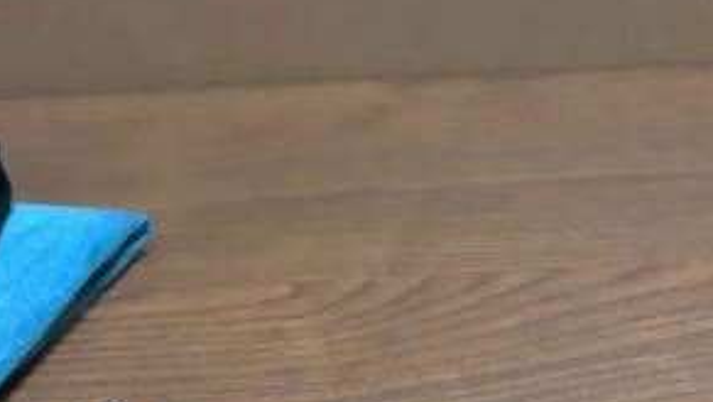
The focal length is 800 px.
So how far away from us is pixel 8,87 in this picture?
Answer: 26.4 inches
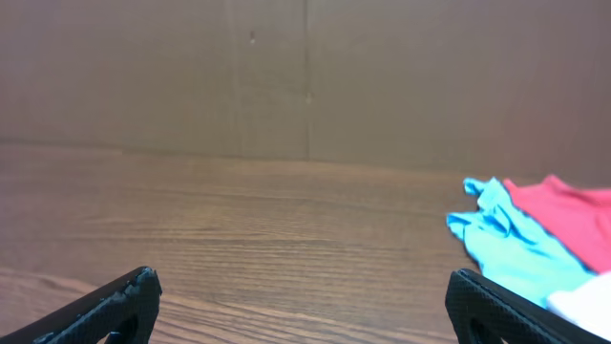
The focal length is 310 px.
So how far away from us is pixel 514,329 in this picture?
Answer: 2.6 inches
